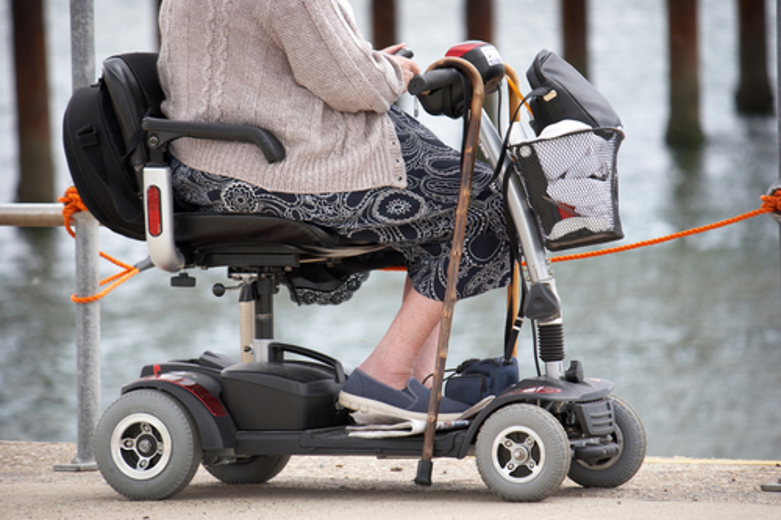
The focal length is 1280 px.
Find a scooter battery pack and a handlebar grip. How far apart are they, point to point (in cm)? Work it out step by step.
Scooter battery pack: pixel (281, 395), depth: about 278.9 cm
Handlebar grip: pixel (433, 80), depth: about 263.4 cm
Difference in the image plane: about 74.2 cm
Depth difference = 278.9 - 263.4 = 15.5 cm
Total distance = sqrt(difference in the image plane^2 + depth difference^2) = sqrt(74.2^2 + 15.5^2) = 75.8 cm
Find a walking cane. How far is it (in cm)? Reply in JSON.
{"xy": [453, 255], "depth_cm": 265.0}
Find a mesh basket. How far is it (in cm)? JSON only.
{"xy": [574, 186], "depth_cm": 258.0}
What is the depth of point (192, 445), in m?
2.754
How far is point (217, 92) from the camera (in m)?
2.723
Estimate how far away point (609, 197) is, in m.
2.583
